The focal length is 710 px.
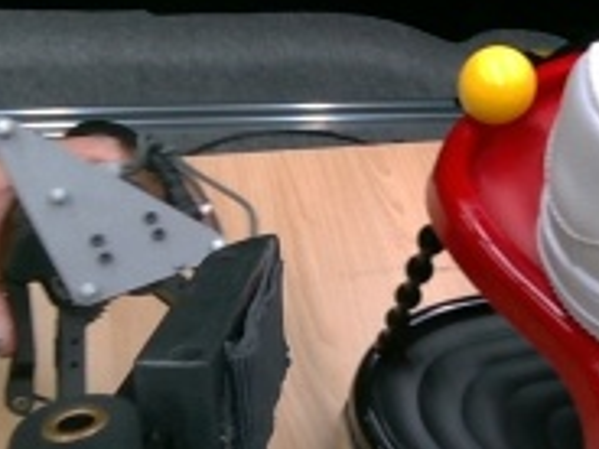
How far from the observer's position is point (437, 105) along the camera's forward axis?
158.7 centimetres

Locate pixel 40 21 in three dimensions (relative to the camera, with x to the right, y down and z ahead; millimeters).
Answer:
(-562, -448, 1648)

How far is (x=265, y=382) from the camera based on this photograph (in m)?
0.09

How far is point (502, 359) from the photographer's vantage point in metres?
0.45

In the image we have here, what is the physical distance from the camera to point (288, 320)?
23.49 inches

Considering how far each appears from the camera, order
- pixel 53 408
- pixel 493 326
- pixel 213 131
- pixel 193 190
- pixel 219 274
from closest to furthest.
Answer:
pixel 53 408, pixel 219 274, pixel 193 190, pixel 493 326, pixel 213 131

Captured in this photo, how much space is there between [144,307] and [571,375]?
413 millimetres

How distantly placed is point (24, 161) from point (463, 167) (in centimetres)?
17.0

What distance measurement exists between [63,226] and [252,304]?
205 millimetres

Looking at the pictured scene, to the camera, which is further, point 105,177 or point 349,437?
point 349,437

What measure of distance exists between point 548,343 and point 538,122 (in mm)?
102

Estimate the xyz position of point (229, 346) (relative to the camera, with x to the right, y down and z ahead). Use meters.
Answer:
(-0.007, 0.013, 0.078)

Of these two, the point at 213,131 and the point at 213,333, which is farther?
the point at 213,131

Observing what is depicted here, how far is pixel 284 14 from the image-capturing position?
5.473 ft

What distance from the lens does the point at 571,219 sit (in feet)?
0.65

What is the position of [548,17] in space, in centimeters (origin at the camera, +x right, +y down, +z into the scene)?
(58.3, -48.4, 160.0)

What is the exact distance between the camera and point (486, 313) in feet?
1.54

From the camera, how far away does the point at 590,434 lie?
0.23m

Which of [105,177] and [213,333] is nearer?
[213,333]

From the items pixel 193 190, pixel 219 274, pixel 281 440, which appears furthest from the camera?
pixel 281 440

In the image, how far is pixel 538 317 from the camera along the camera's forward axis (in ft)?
0.82

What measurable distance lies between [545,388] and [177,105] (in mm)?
1244

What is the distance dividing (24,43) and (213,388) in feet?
5.55
